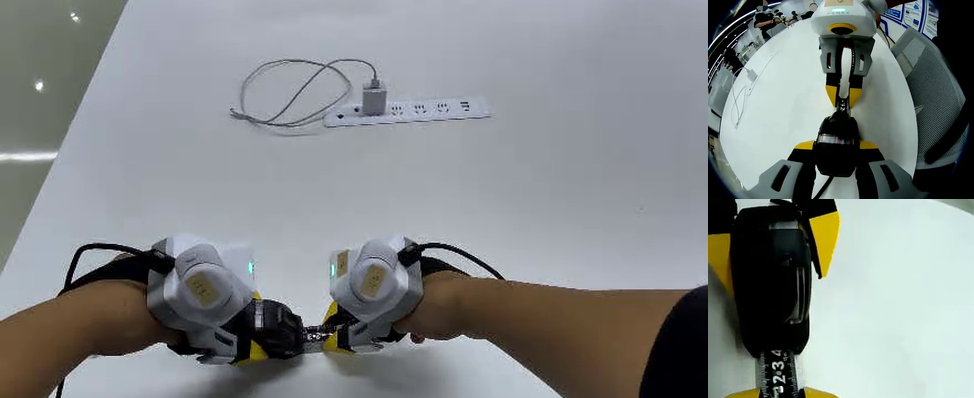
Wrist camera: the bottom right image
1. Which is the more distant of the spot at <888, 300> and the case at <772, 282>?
Farther: the spot at <888, 300>
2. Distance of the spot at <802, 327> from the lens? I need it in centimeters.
Somewhere near 12.4 centimeters.
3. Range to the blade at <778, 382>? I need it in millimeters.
Approximately 114 millimeters.
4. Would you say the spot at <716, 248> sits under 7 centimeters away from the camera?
No.
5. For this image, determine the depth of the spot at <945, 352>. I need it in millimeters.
Approximately 172 millimeters.
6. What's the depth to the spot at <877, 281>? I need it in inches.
Close to 7.9 inches.
